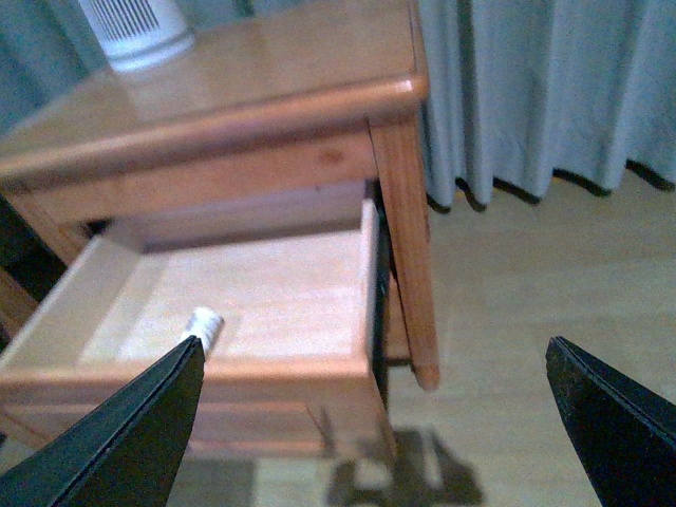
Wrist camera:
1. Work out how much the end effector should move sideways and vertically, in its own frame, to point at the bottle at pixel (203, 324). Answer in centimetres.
14.9 centimetres to the left and 20.9 centimetres down
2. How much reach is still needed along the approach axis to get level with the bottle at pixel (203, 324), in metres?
approximately 0.267 metres
